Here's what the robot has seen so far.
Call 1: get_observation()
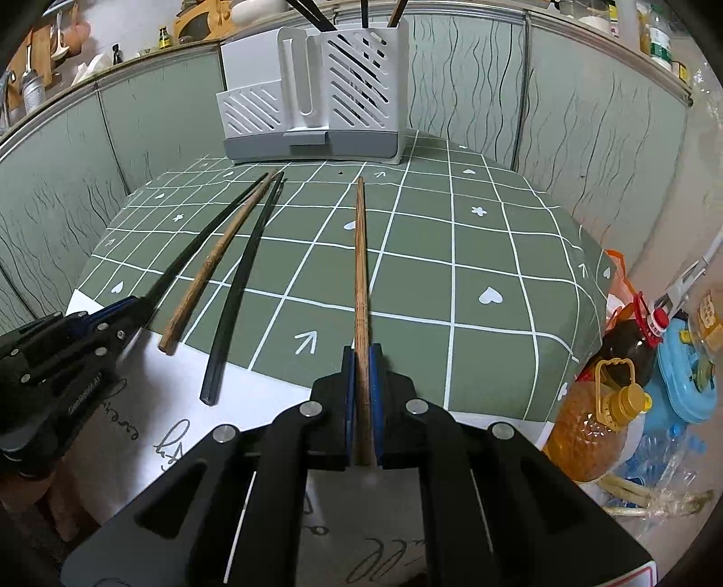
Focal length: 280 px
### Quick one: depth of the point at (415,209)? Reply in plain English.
Roughly 219 millimeters from the viewpoint.

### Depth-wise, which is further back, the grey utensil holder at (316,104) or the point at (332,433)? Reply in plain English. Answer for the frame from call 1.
The grey utensil holder at (316,104) is deeper.

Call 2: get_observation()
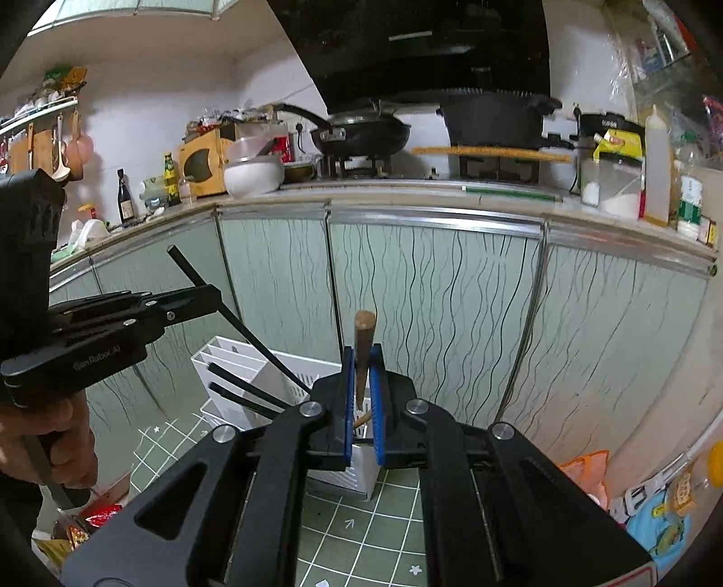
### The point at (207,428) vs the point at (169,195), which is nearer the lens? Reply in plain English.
That would be the point at (207,428).

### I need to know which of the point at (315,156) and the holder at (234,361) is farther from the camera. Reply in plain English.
That would be the point at (315,156).

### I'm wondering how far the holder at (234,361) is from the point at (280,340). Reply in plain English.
Around 602 millimeters, point to point.

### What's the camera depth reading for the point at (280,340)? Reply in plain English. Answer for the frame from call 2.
About 889 millimeters.

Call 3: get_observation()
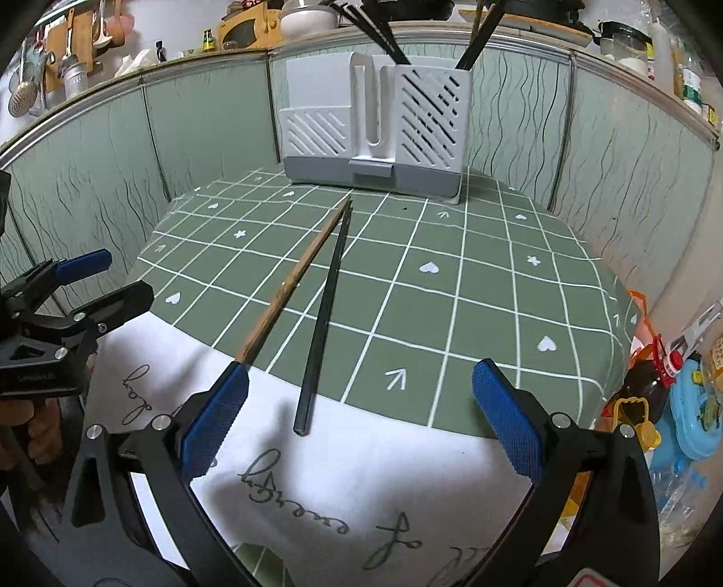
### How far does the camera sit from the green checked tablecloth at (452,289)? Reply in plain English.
Estimated at 200 millimeters.

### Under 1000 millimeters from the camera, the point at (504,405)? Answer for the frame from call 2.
yes

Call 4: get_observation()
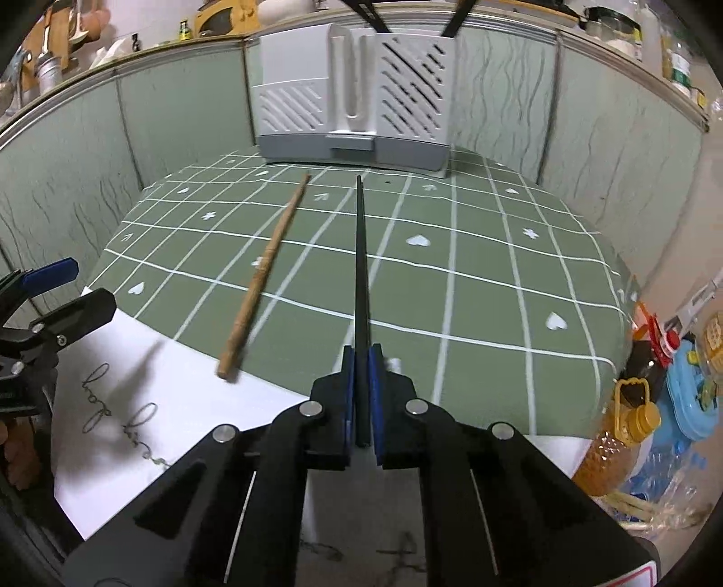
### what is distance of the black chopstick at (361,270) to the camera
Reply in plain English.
Looks like 170 millimeters.

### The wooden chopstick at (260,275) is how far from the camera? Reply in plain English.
Somewhere near 166 millimeters.

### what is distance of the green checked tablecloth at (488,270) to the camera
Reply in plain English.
About 171 millimeters from the camera.

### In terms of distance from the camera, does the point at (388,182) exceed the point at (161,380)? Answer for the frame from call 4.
yes

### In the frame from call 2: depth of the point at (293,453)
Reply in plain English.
That's 60 millimeters.

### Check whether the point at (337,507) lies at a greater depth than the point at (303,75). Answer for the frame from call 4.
no

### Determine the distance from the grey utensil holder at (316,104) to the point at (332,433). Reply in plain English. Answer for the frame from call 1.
Roughly 319 millimeters in a straight line.

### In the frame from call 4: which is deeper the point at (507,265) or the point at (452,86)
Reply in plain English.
The point at (452,86), it's more distant.

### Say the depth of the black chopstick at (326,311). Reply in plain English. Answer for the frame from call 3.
Estimated at 186 millimeters.

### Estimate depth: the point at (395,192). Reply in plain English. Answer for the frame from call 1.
The depth is 240 millimeters.

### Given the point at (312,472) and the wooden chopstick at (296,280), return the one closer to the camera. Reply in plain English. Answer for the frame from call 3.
The point at (312,472), by the look of it.

